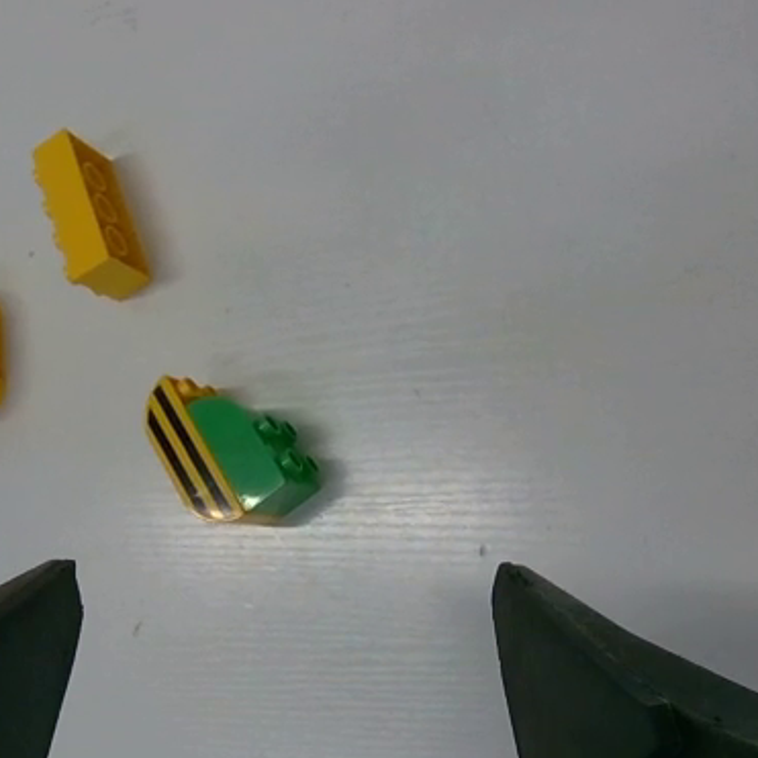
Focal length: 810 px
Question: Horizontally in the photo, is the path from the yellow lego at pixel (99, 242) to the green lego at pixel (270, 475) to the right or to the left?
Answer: right

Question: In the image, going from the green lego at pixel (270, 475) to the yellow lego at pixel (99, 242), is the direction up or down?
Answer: up

